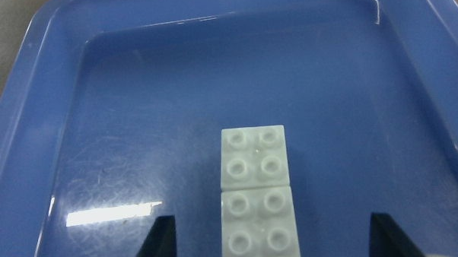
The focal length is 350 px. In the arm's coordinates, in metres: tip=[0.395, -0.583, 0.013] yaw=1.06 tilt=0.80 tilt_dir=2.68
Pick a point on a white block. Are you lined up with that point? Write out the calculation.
White block: pixel (259, 233)
Where the gripper would land if lowered straight down: (271, 226)
Offset right in the image ≈ -0.004 m
Offset up in the image ≈ -0.007 m
Image right, in the arm's axes = (cos(yaw), sin(yaw)) = (cos(1.06), sin(1.06)) = (0.489, 0.872)
Image up, in the arm's axes = (-sin(yaw), cos(yaw)) = (-0.872, 0.489)
Move = offset right * image right + offset up * image up = -0.004 * (0.489, 0.872) + (-0.007) * (-0.872, 0.489) = (0.004, -0.007) m
Goal = tip + move = (0.395, -0.583) + (0.004, -0.007) = (0.399, -0.590) m
Distance to move = sqrt(0.004^2 + (-0.007)^2) = 0.008 m
Lined up (within 0.02 m)? 0.008 < 0.02, so yes
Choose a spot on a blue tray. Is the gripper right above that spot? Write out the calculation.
Blue tray: pixel (342, 45)
Where the gripper would land if lowered straight down: (271, 226)
Offset right in the image ≈ 0.055 m
Offset up in the image ≈ 0.119 m
Image right, in the arm's axes = (cos(yaw), sin(yaw)) = (cos(1.06), sin(1.06)) = (0.489, 0.872)
Image up, in the arm's axes = (-sin(yaw), cos(yaw)) = (-0.872, 0.489)
Move = offset right * image right + offset up * image up = 0.055 * (0.489, 0.872) + 0.119 * (-0.872, 0.489) = (-0.077, 0.106) m
Goal = tip + move = (0.395, -0.583) + (-0.077, 0.106) = (0.318, -0.477) m
Distance to move = sqrt((-0.077)^2 + 0.106^2) = 0.131 m
Lined up (within 0.02 m)? 0.131 >= 0.02, so no
